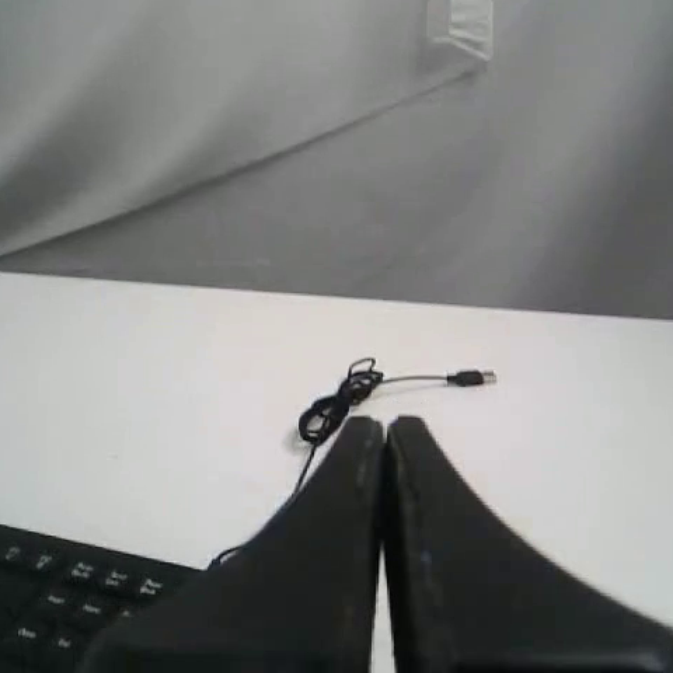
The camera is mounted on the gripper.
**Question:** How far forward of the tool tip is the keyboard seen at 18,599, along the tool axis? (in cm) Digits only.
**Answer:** 16.3

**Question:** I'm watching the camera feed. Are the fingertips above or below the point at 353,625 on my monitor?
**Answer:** above

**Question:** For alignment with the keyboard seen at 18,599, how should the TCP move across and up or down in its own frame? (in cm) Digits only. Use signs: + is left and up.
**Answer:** (+16.8, -17.0)

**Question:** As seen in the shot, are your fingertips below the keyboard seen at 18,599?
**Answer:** no

